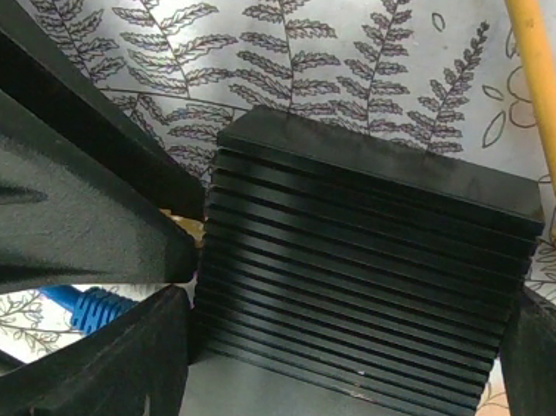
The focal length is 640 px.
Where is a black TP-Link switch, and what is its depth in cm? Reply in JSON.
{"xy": [370, 242], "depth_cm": 12.6}
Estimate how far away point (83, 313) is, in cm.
16.1
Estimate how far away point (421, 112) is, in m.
0.143
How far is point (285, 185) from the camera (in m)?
0.125
